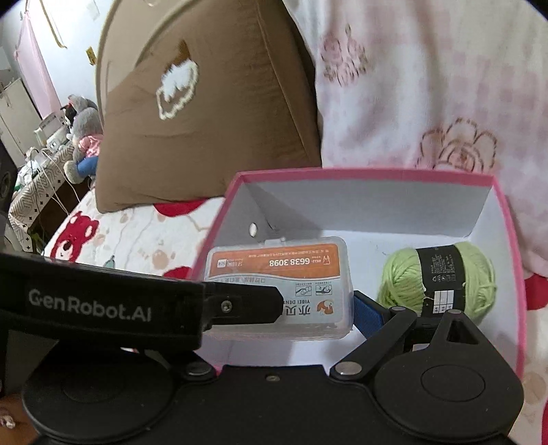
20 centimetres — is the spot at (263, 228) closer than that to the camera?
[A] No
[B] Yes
[A] No
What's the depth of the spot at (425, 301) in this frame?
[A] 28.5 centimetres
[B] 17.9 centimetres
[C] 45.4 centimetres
[B] 17.9 centimetres
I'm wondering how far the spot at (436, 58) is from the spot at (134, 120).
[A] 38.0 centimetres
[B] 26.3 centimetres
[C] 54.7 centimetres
[C] 54.7 centimetres
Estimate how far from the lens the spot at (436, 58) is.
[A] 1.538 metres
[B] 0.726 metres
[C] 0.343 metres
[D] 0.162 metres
[D] 0.162 metres
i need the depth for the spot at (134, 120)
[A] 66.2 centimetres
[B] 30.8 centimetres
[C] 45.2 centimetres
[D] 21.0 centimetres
[C] 45.2 centimetres
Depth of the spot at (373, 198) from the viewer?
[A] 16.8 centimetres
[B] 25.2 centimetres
[B] 25.2 centimetres
